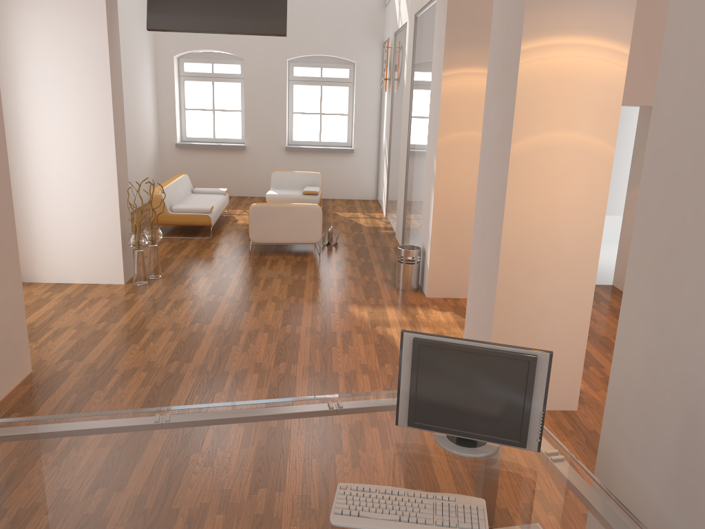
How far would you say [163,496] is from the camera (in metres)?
1.90

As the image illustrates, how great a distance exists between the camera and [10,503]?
1.84m

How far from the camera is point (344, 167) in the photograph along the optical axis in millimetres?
12090

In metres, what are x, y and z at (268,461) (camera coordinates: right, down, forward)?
(-0.29, 0.68, 2.10)

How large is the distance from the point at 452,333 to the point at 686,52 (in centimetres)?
371

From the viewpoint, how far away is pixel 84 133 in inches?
235

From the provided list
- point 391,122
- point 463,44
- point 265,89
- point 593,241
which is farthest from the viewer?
point 265,89

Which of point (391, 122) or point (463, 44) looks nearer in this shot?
point (463, 44)

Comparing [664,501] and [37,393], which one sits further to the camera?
[37,393]

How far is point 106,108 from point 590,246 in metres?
4.63

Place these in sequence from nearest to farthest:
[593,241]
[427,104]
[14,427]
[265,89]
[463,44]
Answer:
1. [14,427]
2. [593,241]
3. [463,44]
4. [427,104]
5. [265,89]

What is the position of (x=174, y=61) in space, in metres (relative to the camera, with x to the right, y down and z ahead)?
(-3.34, -3.81, 11.47)

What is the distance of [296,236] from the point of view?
769 centimetres

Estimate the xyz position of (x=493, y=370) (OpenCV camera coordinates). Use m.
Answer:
(0.49, 0.36, 2.10)

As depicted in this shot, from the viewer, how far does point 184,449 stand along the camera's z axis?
2.15 m

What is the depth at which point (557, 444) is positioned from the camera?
227 centimetres

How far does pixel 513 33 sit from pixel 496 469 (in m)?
2.60

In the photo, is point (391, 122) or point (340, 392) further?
point (391, 122)

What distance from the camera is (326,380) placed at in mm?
4391

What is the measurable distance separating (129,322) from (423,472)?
155 inches

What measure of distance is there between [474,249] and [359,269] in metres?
2.98

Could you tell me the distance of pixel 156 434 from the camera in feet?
7.36

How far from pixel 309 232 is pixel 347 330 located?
102 inches
